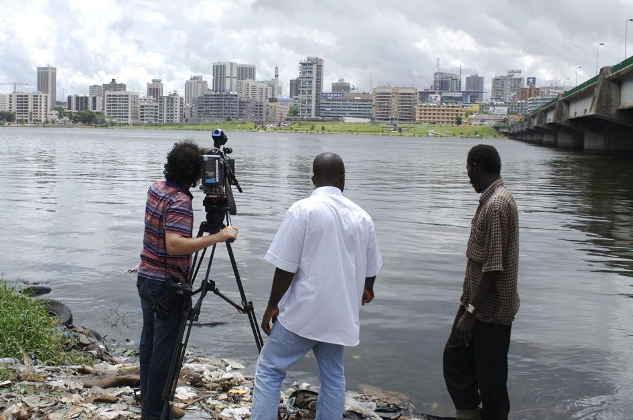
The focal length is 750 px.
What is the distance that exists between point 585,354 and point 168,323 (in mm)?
5901

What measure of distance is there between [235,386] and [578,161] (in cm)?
5637

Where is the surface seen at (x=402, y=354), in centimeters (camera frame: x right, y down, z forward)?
(104, 175, 911)

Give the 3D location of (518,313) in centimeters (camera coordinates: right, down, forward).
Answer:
(296, 152, 1105)

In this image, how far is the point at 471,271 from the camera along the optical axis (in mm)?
5672

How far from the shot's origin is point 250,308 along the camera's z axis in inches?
239

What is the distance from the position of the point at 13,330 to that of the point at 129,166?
3968cm

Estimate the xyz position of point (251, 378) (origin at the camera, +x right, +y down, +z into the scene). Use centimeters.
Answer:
(-66, 170, 758)

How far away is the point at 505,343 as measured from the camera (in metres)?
5.56

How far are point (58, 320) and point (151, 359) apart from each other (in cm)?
398

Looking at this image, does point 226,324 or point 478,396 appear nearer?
point 478,396

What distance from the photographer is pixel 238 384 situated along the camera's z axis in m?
7.12

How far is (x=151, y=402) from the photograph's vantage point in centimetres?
552

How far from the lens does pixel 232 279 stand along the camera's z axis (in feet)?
42.2

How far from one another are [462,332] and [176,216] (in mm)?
2273

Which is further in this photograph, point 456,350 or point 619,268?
point 619,268

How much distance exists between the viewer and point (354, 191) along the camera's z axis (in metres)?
31.2

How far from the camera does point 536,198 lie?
29.1 m

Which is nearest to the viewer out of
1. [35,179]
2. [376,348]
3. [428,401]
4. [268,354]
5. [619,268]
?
[268,354]

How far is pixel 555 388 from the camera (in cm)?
809

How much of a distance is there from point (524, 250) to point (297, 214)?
1273 cm

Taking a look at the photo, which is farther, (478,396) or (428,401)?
(428,401)

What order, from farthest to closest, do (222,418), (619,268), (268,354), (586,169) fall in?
(586,169) → (619,268) → (222,418) → (268,354)
